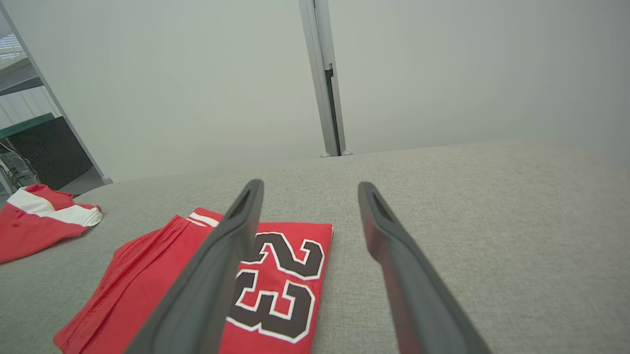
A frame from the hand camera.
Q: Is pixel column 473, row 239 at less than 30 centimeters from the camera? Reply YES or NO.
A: YES
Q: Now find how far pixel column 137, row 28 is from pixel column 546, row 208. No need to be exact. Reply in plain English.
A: As the crow flies, pixel column 546, row 208 to pixel column 137, row 28 is 97 centimeters.
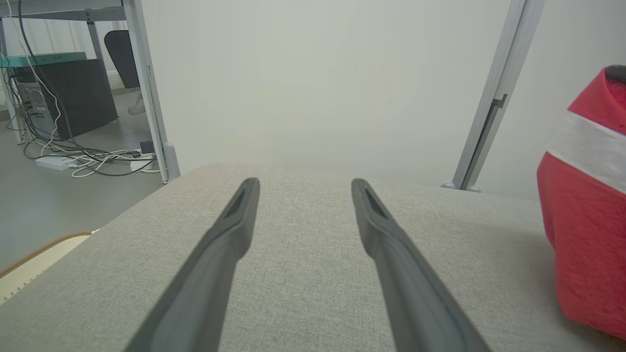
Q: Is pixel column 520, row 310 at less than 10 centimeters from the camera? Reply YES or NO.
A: NO
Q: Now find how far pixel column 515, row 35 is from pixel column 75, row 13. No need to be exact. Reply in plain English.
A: As the crow flies, pixel column 75, row 13 to pixel column 515, row 35 is 193 centimeters.
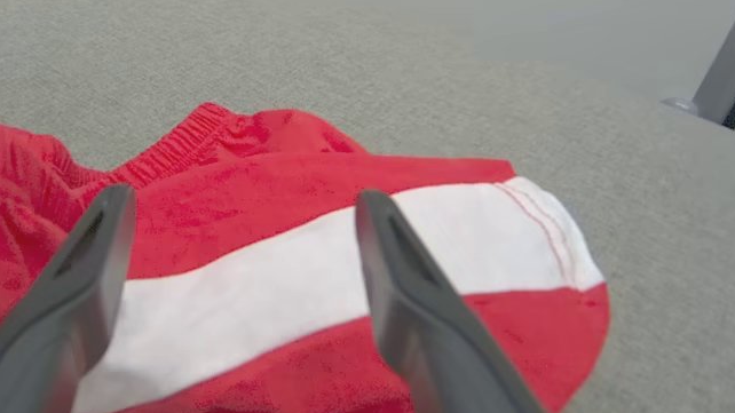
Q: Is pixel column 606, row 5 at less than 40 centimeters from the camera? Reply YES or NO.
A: NO
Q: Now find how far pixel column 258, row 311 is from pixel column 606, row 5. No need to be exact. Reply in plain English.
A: As the crow flies, pixel column 606, row 5 to pixel column 258, row 311 is 59 centimeters.
